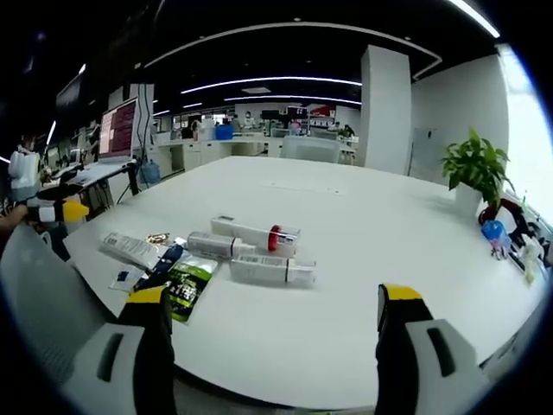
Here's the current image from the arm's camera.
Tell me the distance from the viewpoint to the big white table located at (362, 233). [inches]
14.2 in.
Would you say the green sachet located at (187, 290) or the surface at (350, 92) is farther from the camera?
The surface at (350, 92).
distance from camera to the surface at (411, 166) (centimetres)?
244.7 cm.
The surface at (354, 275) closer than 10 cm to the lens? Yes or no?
No.
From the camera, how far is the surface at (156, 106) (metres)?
4.084 m.
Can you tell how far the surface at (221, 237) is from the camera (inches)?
11.4 in.
